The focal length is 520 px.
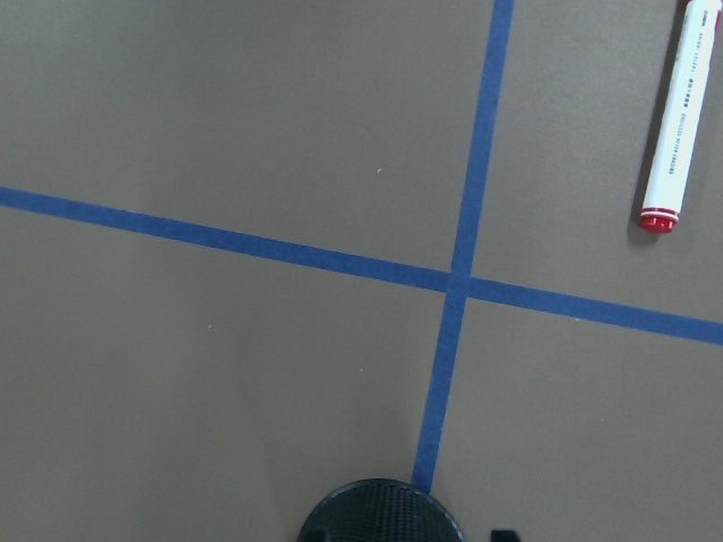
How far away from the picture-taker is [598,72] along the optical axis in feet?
0.840

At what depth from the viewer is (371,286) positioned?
0.257m

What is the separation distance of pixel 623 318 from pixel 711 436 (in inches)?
2.56

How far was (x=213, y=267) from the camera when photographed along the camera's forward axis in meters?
0.265

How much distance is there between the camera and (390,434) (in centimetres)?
25.1

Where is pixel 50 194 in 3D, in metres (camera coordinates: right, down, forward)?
(-0.164, -0.040, 0.277)

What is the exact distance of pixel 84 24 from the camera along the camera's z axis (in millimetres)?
283

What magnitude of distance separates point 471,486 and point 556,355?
74 mm

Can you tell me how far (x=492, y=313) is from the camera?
0.823ft

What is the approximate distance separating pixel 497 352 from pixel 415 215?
0.077m

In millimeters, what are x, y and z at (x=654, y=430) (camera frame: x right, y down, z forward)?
(134, 73, 240)

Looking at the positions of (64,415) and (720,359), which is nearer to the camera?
(720,359)

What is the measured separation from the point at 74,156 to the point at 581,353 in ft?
0.904

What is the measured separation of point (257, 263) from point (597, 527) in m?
0.202

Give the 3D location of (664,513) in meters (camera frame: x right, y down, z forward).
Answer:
(0.137, 0.110, 0.236)

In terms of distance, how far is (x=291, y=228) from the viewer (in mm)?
263

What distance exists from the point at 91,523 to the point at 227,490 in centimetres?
7.2

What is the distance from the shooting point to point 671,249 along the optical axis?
24.6 centimetres

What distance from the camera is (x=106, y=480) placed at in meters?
0.262

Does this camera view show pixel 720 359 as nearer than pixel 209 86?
Yes
